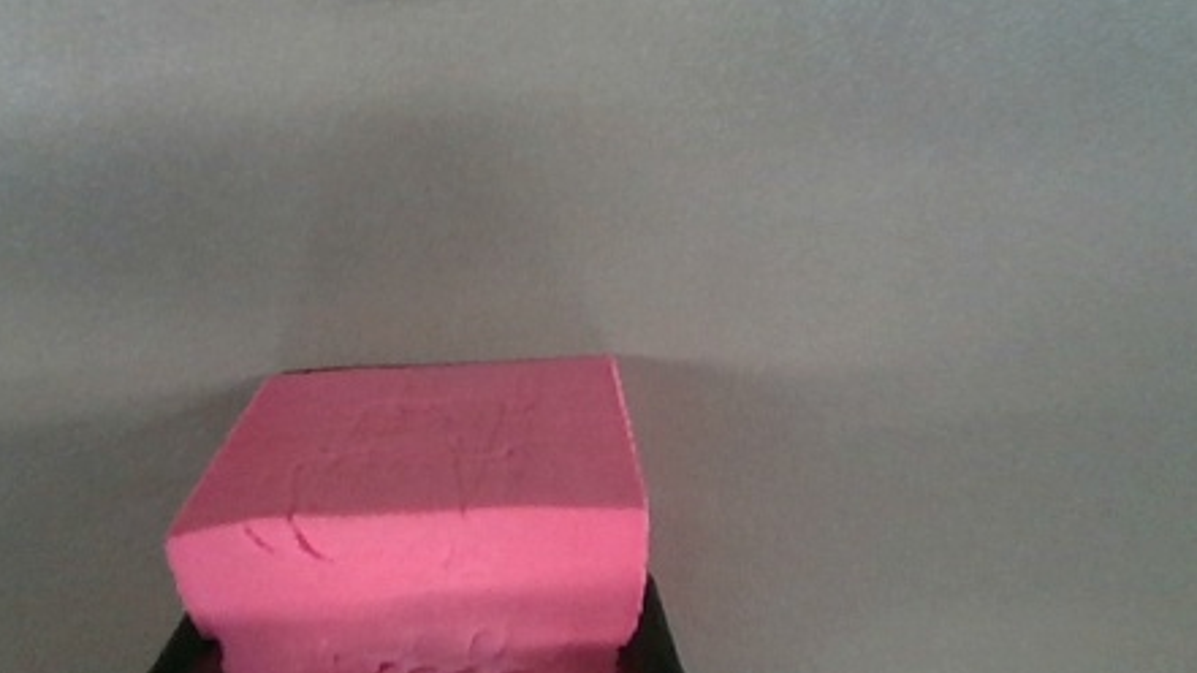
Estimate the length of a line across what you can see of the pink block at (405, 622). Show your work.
True size ≈ 5.6 cm
Edge pixels: (196, 622), (633, 622)
Size in the image = 633 - 196 = 437 px
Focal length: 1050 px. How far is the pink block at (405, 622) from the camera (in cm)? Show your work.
Distance = focal length × true size / size in the image = 1050 × 5.6 / 437 = 13.5 cm
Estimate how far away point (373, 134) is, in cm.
18.0
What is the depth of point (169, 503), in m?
0.196
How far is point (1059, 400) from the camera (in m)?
0.182
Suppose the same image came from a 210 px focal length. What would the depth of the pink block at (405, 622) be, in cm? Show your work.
Distance = focal length × true size / size in the image = 210 × 5.6 / 437 = 2.7 cm
